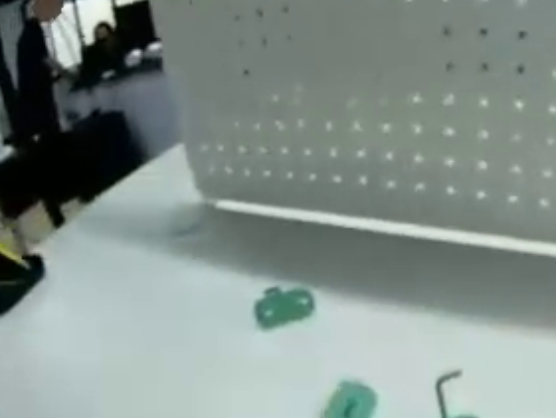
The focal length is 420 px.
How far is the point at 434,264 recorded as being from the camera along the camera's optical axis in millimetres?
319

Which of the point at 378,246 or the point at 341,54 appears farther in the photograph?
the point at 378,246

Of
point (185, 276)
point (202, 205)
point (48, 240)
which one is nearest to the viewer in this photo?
point (185, 276)

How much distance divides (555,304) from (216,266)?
292mm

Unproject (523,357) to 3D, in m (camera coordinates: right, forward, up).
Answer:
(0.150, 0.218, -0.094)

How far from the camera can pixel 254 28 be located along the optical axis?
0.341m

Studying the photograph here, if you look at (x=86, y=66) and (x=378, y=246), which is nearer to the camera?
(x=378, y=246)

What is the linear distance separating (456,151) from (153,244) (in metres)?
0.328

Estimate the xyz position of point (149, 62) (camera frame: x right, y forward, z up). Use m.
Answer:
(-0.884, 2.557, 0.943)

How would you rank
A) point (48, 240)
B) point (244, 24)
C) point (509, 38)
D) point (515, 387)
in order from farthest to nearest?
point (48, 240), point (244, 24), point (509, 38), point (515, 387)

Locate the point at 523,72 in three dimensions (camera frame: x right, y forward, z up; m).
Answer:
(0.159, 0.237, 0.097)

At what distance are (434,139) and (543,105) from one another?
0.290 feet

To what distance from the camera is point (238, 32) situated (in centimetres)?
35.2

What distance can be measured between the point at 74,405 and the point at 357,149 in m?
0.313

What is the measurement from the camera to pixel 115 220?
53.9 cm

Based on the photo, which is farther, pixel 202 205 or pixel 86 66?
pixel 86 66

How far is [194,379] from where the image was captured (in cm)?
27.7

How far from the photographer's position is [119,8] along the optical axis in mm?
2610

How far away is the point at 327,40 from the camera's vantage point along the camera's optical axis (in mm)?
310

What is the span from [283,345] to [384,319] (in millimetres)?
74

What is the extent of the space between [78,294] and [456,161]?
0.392 m

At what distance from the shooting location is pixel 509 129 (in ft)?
0.864

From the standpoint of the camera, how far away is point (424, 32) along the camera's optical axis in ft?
0.869
